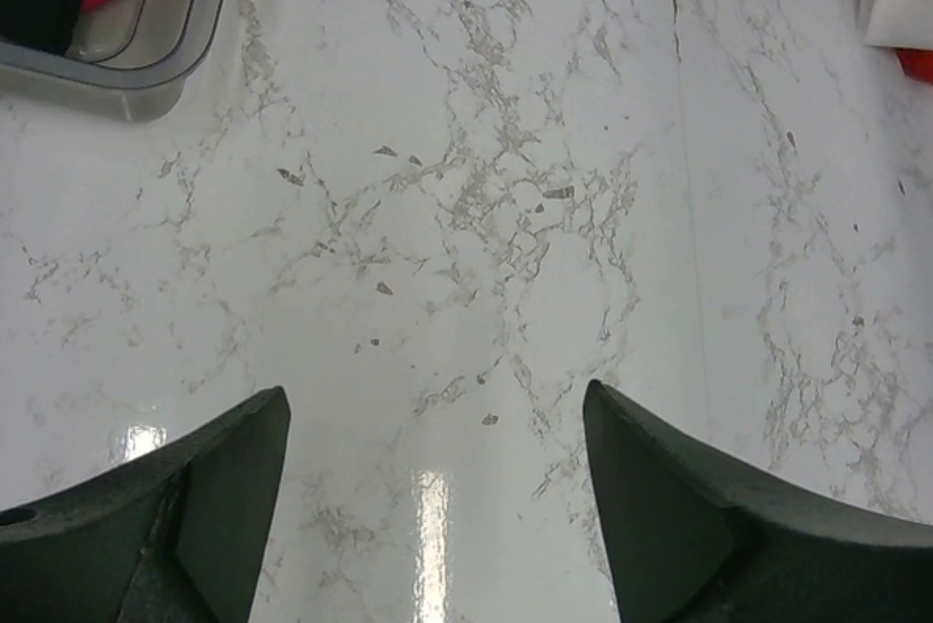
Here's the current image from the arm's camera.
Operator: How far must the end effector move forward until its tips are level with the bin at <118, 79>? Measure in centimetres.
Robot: 17.3 centimeters
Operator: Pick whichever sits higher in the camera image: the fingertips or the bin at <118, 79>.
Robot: the bin at <118, 79>
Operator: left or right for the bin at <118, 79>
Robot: left
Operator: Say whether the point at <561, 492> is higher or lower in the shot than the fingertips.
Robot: lower
